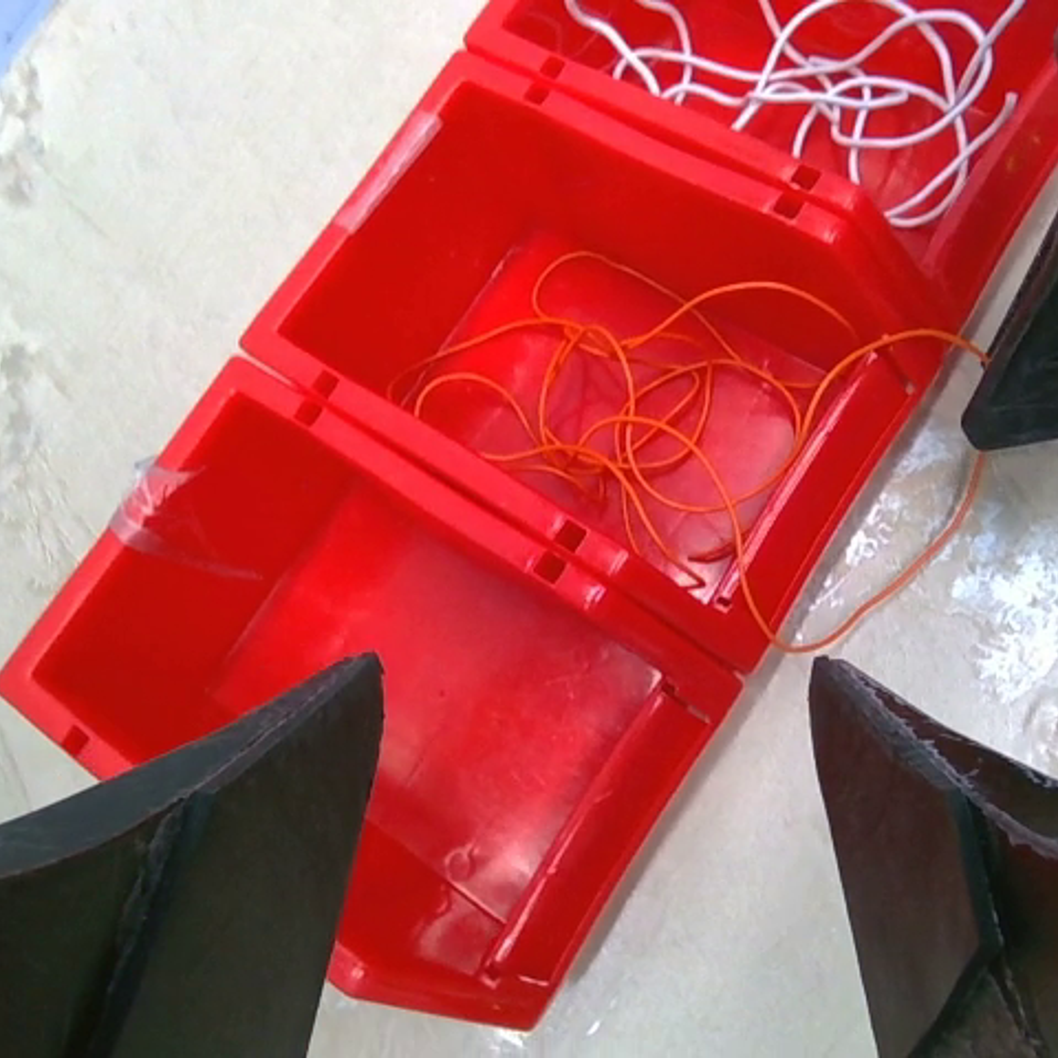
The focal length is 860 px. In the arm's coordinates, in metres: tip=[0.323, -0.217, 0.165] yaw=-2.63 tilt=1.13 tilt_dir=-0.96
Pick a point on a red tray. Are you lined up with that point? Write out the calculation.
Red tray: at (281, 549)
Where the gripper would land if it went straight down: (679, 721)
Offset right in the picture ≈ -0.147 m
Offset up in the picture ≈ 0.063 m
Picture right, in the arm's axes = (cos(yaw), sin(yaw)) = (cos(-2.63), sin(-2.63)) = (-0.872, -0.490)
Picture up, in the arm's axes = (-sin(yaw), cos(yaw)) = (0.490, -0.872)
Move = offset right × picture right + offset up × picture up = -0.147 × (-0.872, -0.490) + 0.063 × (0.490, -0.872) = (0.159, 0.017) m
New position = tip + move = (0.323, -0.217) + (0.159, 0.017) = (0.482, -0.200) m
Length of the move = √(0.159² + 0.017²) = 0.160 m
Lined up (within 0.02 m)? 0.160 ≥ 0.02, so no
